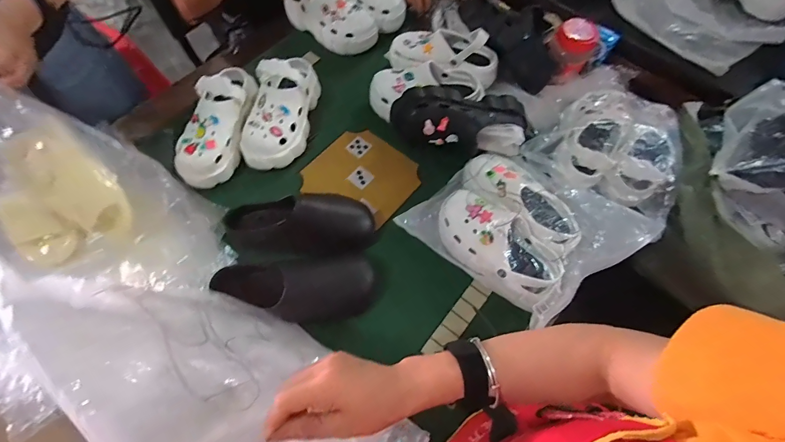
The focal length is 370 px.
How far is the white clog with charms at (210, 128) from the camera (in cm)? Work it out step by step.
Edge pixels: (235, 67), (196, 188)
Actual size ≈ 25.9 cm
Apparent size = √((235 - 196)² + (188 - 67)²) = 127 px
Depth = focal length · actual size / apparent size = 370 · 25.9 / 127 = 75.5 cm
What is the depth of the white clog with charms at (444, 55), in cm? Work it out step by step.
Edge pixels: (393, 39), (498, 61)
Actual size ≈ 24.8 cm
Apparent size = √((498 - 393)² + (61 - 39)²) = 107 px
Depth = focal length · actual size / apparent size = 370 · 24.8 / 107 = 85.8 cm
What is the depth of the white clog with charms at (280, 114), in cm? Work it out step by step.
Edge pixels: (293, 57), (268, 170)
Actual size ≈ 24.3 cm
Apparent size = √((293 - 268)² + (170 - 57)²) = 116 px
Depth = focal length · actual size / apparent size = 370 · 24.3 / 116 = 77.5 cm
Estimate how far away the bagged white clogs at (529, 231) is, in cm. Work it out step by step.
Edge pixels: (394, 219), (663, 227)
Actual size ≈ 49.2 cm
Apparent size = √((663 - 394)² + (227 - 219)²) = 269 px
Depth = focal length · actual size / apparent size = 370 · 49.2 / 269 = 67.7 cm
